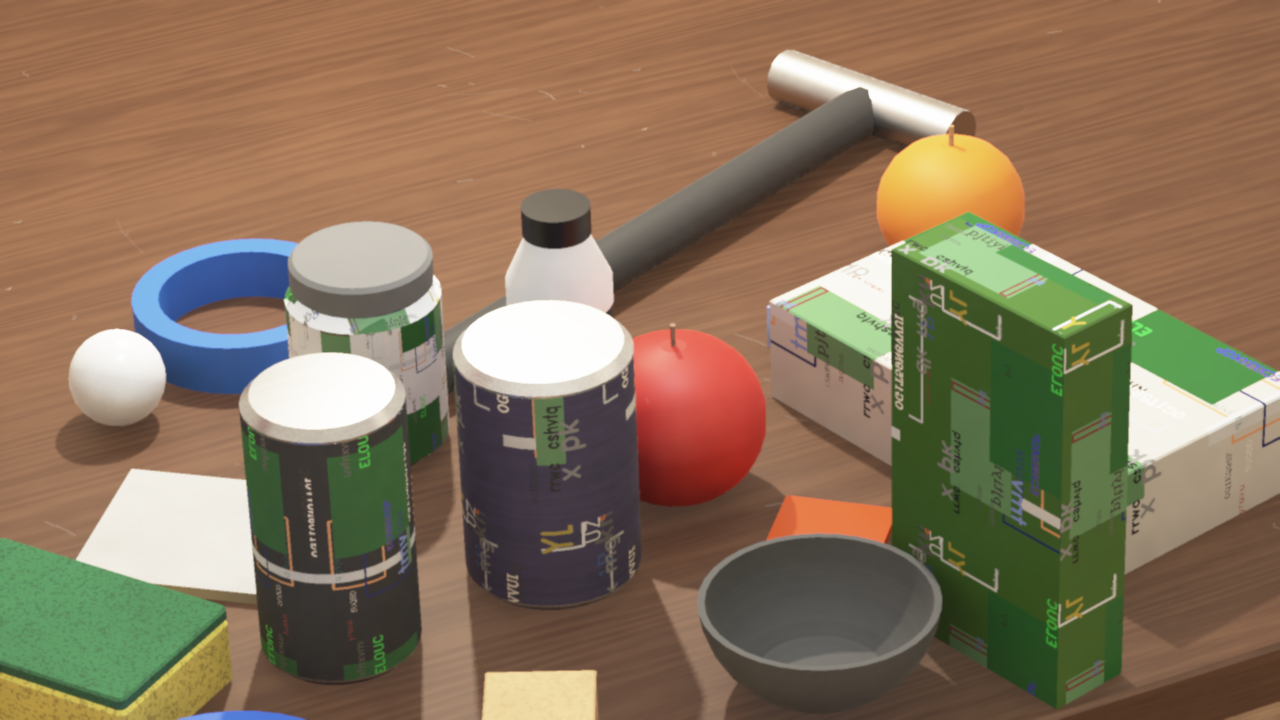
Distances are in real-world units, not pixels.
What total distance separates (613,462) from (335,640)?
13.5 cm

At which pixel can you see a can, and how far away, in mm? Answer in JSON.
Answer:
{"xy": [331, 517], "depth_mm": 1705}

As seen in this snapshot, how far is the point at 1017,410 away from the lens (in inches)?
65.75

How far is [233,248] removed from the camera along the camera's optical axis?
6.615 feet

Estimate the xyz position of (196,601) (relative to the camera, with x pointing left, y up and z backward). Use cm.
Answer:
(17.9, -9.7, -174.2)

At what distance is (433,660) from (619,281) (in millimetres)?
297

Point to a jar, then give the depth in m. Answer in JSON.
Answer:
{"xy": [375, 314], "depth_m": 1.843}

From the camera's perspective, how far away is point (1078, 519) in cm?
168.1

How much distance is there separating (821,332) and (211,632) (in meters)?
0.318

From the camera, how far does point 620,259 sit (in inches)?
78.86

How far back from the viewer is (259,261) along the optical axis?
2.015 m

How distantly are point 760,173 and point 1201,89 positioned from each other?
0.252 meters

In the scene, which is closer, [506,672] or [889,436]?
[506,672]

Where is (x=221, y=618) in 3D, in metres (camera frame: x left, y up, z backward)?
(0.168, -0.104, -1.735)

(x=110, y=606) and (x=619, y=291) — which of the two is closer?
(x=110, y=606)

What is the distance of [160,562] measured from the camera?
1.824m

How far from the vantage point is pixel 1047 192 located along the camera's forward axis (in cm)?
208.8

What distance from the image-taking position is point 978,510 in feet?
5.617

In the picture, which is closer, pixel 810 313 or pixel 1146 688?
pixel 1146 688
